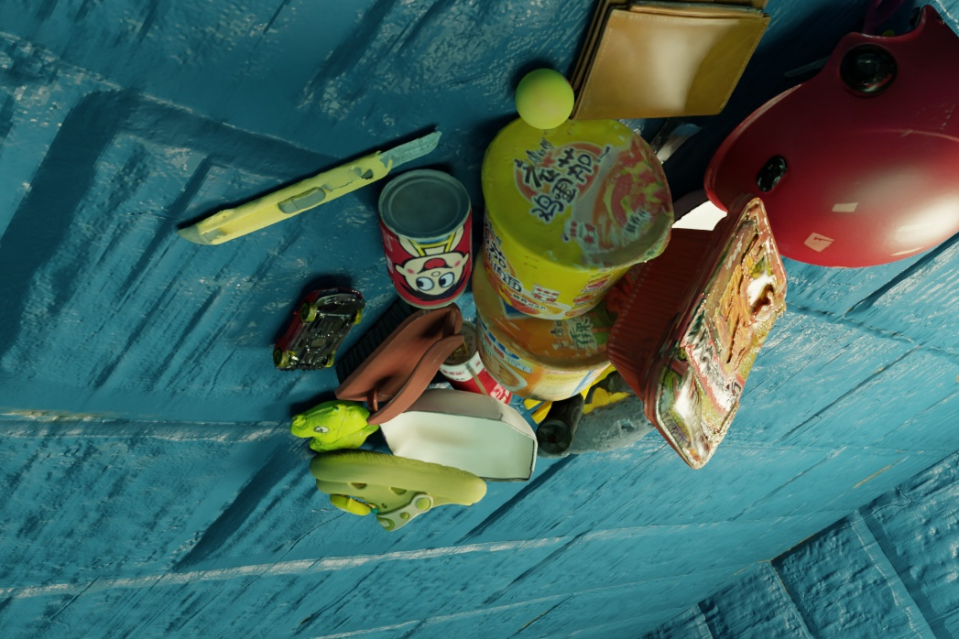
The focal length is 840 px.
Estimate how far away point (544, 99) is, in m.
0.553
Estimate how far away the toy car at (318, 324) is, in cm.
69.6
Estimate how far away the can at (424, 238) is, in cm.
63.1
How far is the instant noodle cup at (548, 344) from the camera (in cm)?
72.3
